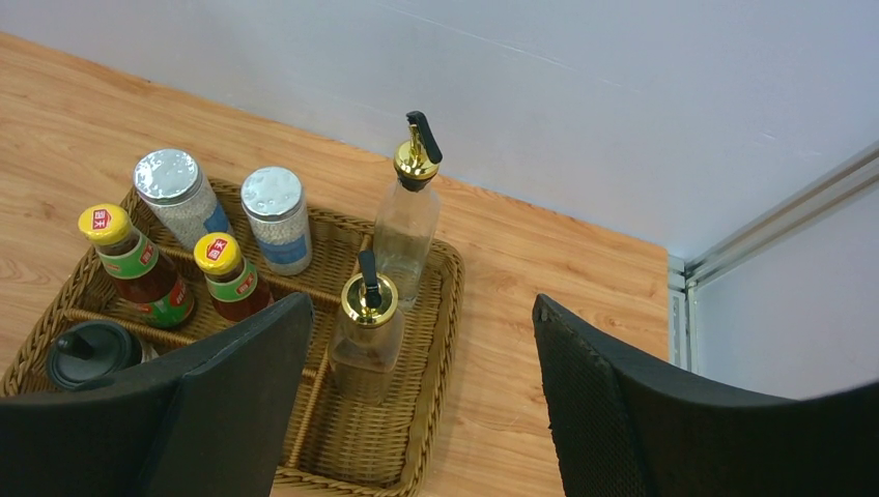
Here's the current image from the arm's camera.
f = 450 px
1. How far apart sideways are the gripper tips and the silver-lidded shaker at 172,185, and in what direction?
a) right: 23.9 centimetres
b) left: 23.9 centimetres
b)
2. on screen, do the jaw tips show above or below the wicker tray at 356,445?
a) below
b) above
b)
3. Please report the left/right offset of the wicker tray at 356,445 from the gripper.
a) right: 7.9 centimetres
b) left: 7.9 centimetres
b)
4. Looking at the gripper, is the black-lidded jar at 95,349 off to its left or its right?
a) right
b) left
b)
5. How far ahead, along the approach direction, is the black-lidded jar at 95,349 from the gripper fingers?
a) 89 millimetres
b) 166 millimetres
a)
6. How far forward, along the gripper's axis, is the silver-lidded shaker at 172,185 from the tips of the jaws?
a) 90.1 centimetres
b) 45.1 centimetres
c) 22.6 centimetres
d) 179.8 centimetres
c)
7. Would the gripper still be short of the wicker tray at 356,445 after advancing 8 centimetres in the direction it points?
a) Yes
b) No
b)
